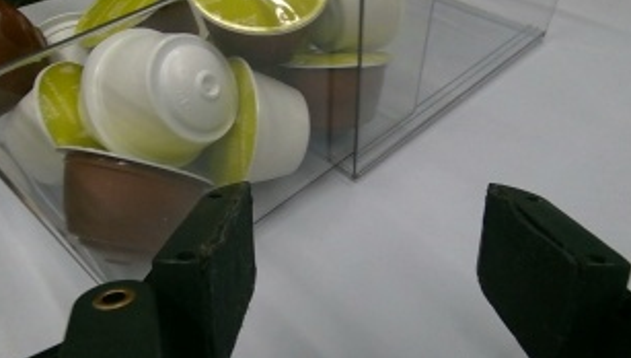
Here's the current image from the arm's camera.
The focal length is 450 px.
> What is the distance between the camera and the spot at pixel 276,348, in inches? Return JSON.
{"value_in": 6.0}
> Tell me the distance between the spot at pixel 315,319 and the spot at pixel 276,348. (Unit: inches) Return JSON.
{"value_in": 0.7}
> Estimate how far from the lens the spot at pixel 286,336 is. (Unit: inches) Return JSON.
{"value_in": 6.1}
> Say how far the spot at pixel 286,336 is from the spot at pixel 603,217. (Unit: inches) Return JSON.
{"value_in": 5.7}
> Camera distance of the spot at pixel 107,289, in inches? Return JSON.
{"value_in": 2.8}
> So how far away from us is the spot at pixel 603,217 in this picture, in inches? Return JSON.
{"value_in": 7.4}
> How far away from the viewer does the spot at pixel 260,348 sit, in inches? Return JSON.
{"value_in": 6.0}
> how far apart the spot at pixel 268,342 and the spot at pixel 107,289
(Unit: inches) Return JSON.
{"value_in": 3.7}
